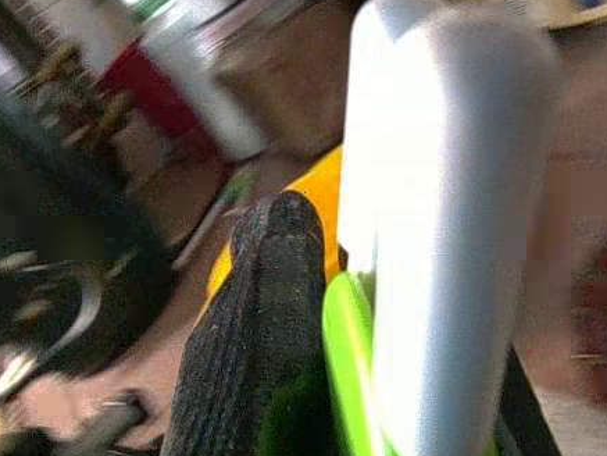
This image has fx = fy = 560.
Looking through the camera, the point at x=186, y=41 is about 0.528 metres away.
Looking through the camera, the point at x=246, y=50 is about 0.441 metres away.
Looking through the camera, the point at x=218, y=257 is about 0.468 metres away.
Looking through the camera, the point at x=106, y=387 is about 0.423 metres away.
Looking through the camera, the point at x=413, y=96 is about 0.044 metres away.
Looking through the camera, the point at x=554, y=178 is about 0.281 metres away.
